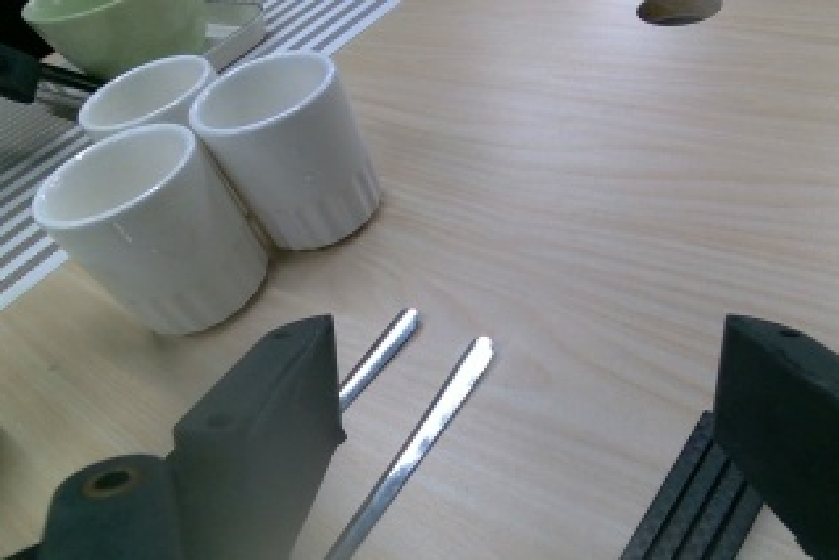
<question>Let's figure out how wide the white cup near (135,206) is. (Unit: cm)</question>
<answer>6.0 centimetres.</answer>
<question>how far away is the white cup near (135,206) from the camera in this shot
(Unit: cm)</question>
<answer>19.7 centimetres.</answer>
